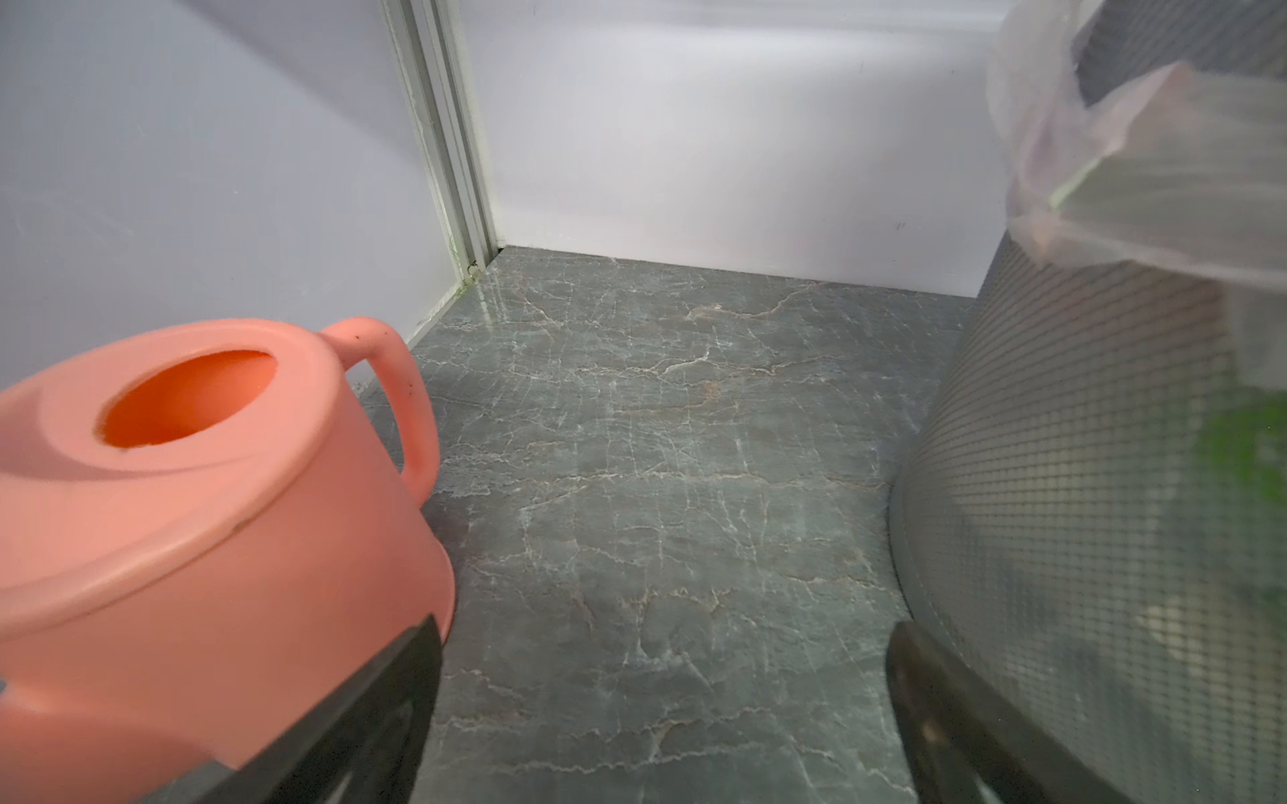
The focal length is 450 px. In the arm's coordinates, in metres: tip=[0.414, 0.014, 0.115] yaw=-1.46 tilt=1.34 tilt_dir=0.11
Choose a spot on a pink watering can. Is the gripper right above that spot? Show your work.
Pink watering can: at (221, 551)
Spot straight below the gripper: (644, 786)
Error right in the picture ≈ -0.097 m
Error up in the picture ≈ 0.019 m
Picture right, in the arm's axes = (cos(yaw), sin(yaw)) = (cos(-1.46), sin(-1.46)) = (0.111, -0.994)
Picture up, in the arm's axes = (-sin(yaw), cos(yaw)) = (0.994, 0.111)
Move = error right · picture right + error up · picture up = -0.097 · (0.111, -0.994) + 0.019 · (0.994, 0.111) = (0.008, 0.099) m
Target = tip + move = (0.414, 0.014) + (0.008, 0.099) = (0.422, 0.113) m
Length of the move = √(0.008² + 0.099²) = 0.099 m
Lined up (within 0.02 m)? 0.099 ≥ 0.02, so no
